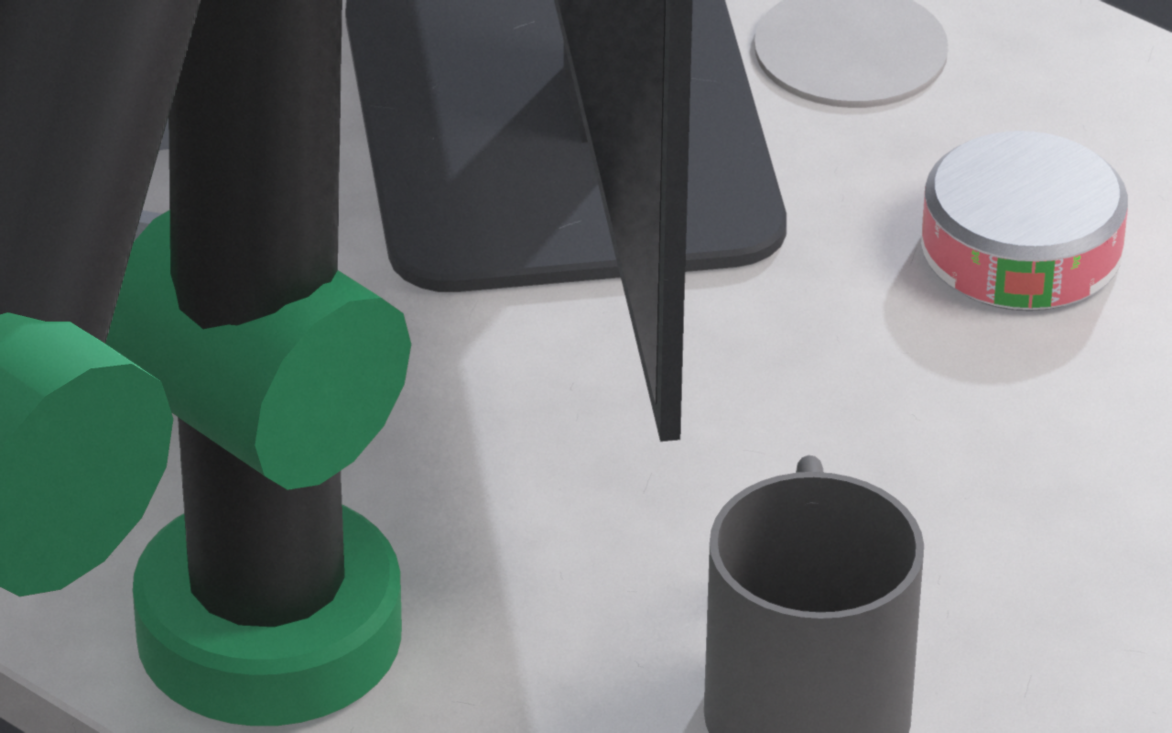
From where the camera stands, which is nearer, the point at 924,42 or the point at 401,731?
the point at 401,731

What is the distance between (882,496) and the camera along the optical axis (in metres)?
1.687

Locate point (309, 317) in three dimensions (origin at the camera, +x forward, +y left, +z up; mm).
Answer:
(1605, 97, 17)

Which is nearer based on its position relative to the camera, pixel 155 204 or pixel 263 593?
pixel 263 593

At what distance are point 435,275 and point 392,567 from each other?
205 mm

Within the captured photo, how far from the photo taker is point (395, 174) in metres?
1.953

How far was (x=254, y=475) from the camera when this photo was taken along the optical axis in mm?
1657

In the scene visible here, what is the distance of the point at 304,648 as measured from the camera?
1.698 metres

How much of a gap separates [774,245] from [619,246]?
0.146 meters

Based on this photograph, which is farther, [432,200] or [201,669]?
[432,200]

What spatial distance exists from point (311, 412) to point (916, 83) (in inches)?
18.83

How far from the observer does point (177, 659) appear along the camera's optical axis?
1703mm

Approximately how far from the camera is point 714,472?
1.826 metres

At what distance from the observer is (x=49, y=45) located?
135.7cm

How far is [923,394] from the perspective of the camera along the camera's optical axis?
6.111 ft

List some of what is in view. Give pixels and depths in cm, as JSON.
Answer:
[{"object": "coaster", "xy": [851, 50], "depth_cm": 203.2}]

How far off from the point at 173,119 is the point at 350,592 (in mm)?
227

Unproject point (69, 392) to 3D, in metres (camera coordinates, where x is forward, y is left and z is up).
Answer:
(1.317, 0.149, -0.008)
